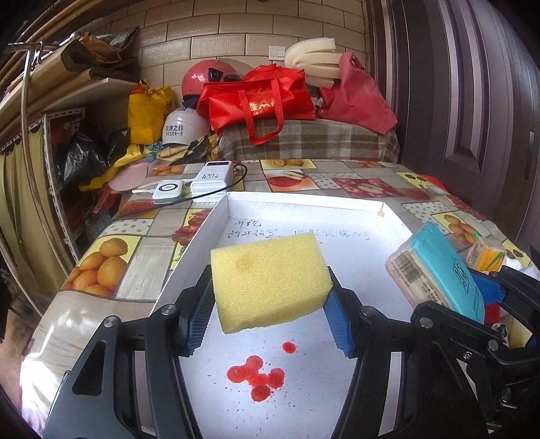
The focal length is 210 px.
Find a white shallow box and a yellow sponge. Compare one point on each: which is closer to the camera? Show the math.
White shallow box: at (216, 216), depth: about 26.4 cm
Yellow sponge: at (270, 280), depth: about 9.3 cm
Compare the depths: 9.3 < 26.4
Closer to the camera: yellow sponge
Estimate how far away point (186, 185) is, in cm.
41.8
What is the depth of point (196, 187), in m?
0.359
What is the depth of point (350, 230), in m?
0.290
